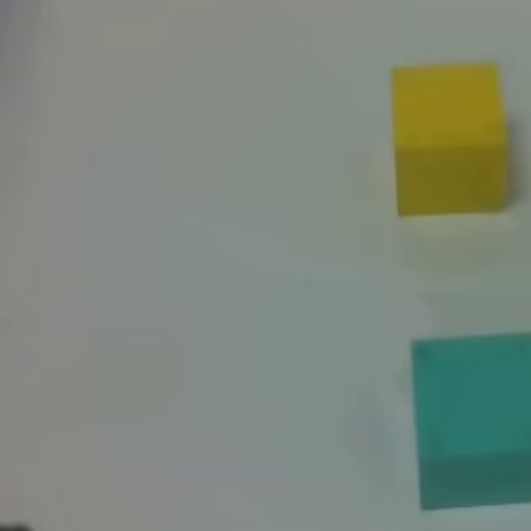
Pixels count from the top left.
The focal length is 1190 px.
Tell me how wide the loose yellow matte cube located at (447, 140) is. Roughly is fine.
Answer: Probably around 4cm.
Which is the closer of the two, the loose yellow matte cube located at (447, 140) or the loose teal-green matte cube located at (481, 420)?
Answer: The loose teal-green matte cube.
